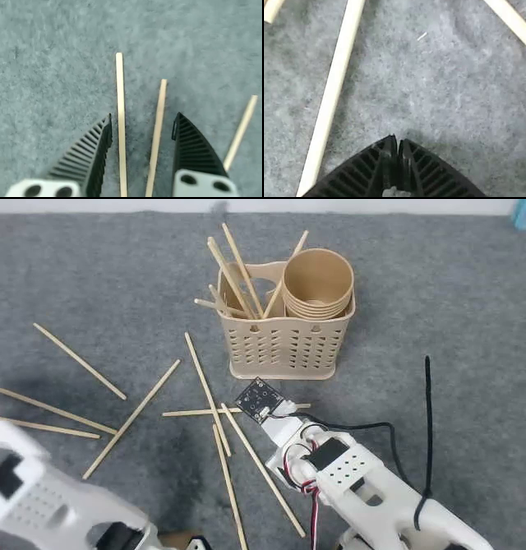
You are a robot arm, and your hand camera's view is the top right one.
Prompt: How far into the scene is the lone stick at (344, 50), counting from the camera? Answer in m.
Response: Looks like 0.123 m.

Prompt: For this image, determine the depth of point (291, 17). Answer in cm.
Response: Depth: 12.5 cm.

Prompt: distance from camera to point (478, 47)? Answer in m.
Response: Close to 0.125 m.

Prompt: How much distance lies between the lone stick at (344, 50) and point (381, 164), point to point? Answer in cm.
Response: Roughly 4.4 cm.

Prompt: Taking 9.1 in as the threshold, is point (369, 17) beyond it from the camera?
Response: no

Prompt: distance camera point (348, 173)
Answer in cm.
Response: Roughly 10.7 cm from the viewpoint.

